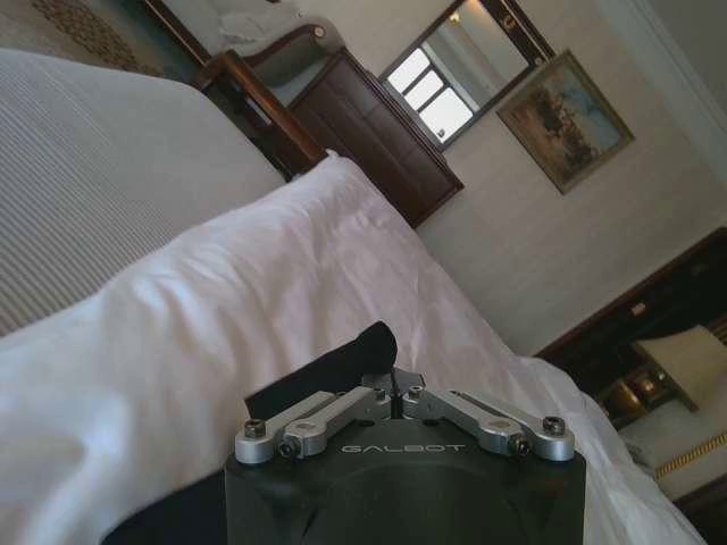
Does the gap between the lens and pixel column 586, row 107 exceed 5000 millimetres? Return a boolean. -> false
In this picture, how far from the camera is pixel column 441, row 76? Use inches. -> 123.9 inches
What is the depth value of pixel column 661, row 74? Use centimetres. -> 306.0 centimetres
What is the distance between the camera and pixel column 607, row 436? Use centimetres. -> 159.5 centimetres
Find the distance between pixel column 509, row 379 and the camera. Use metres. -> 1.149 metres
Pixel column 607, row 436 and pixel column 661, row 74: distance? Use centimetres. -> 272.4 centimetres
